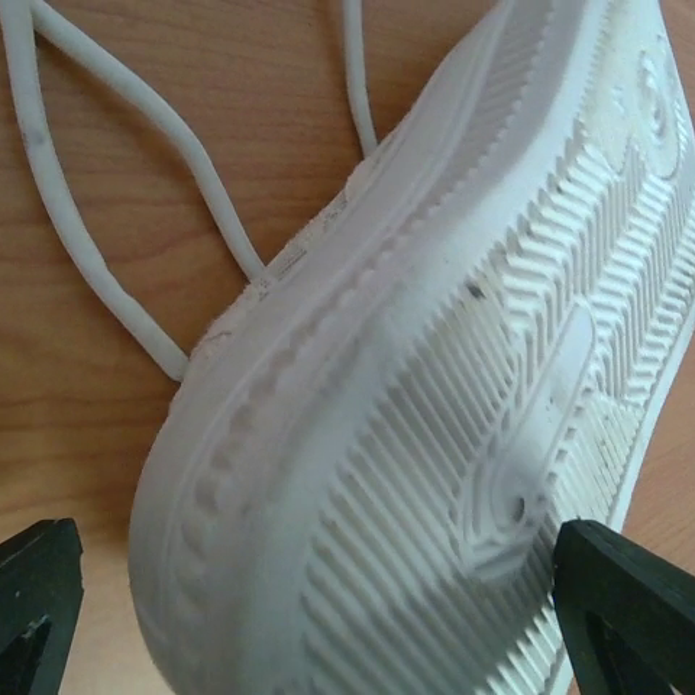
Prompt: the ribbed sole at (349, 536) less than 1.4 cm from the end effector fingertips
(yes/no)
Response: no

